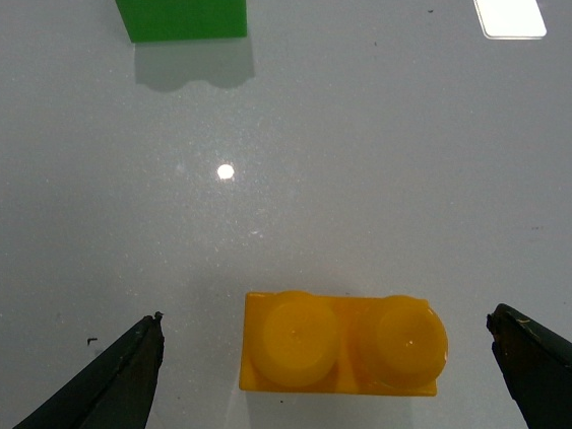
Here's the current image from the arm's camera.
<question>Taking 0.44 metres as the threshold, is the point at (x=364, y=120) beyond it from the camera?</question>
<answer>No</answer>
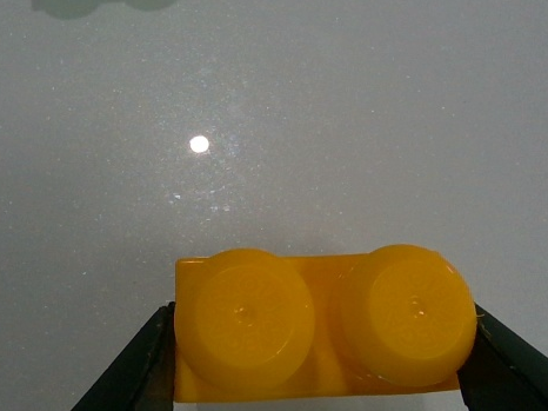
<question>Taking 0.052 metres as the threshold, is the point at (x=294, y=379) beyond it from the camera?</question>
<answer>Yes</answer>
